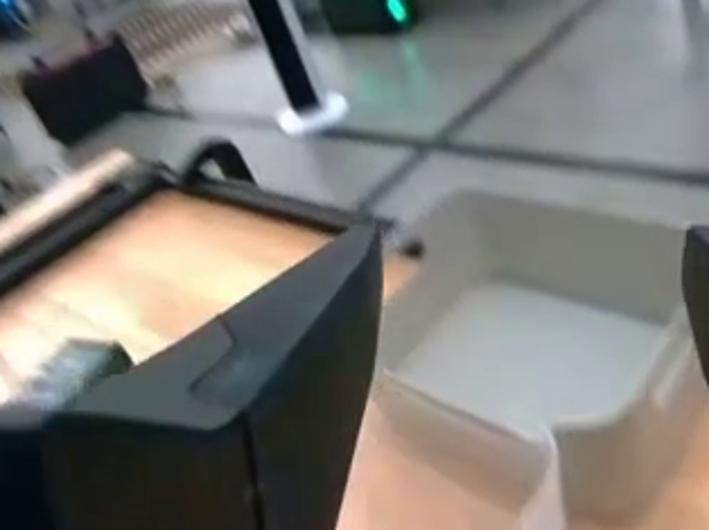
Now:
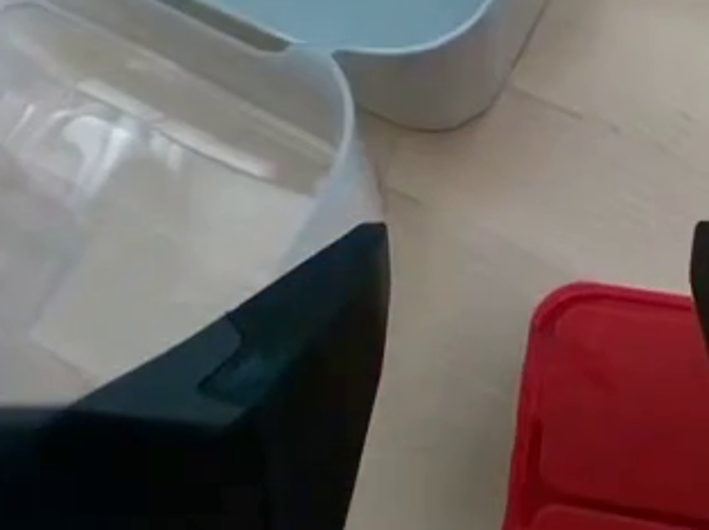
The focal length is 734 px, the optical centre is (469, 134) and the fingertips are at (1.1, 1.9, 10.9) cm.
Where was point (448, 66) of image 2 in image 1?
[613, 448]
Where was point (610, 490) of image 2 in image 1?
out of view
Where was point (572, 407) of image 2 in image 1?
out of view
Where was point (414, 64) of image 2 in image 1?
[594, 440]
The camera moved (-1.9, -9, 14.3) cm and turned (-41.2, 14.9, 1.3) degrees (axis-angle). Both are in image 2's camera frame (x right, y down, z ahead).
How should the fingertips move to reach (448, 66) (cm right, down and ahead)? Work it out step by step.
Same point in image 1: (613, 448)
Lens distortion: small
Corrected for the turn = (613, 448) rotated by (41.2, -14.9, -1.3) degrees = (411, -110)
Shift in y = -110 - 66 = -176 px
Pixels from centre = -110 - 134 = -244 px
Depth = (focal length × move down - pixels from centre × move ahead) / shift = (734 × (-9) - (-244) × 14.3) / (-176) = (-6606 - (-3489.2)) / (-176) = -3116.8 / (-176) = 17.7 cm
Right of the camera = (x - centre x) × depth / focal length = (448 - 469) × 17.7 / 734 = -0.5 cm
Down from the camera = (y - centre y) × depth / focal length = (66 - 134) × 17.7 / 734 = -1.6 cm
From the fingertips = (right, down, depth) - fingertips = (-0.5, -1.6, 17.7) - (1.1, 1.9, 10.9) = (-1.6, -3.5, 6.8) cm
Between the fingers? no
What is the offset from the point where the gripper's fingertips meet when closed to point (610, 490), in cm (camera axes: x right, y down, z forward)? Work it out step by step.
Same point in image 1: out of view, so can't triangulate
Estimated depth ≈ 13.4 cm
Right of the camera = (x - centre x) × depth / focal length = (610 - 469) × 13.4 / 734 = 2.6 cm
Down from the camera = (y - centre y) × depth / focal length = (490 - 134) × 13.4 / 734 = 6.5 cm
From the fingertips = (right, down, depth) - fingertips = (2.6, 6.5, 13.4) - (1.1, 1.9, 10.9) = (1.5, 4.6, 2.5) cm
Between the fingers? no
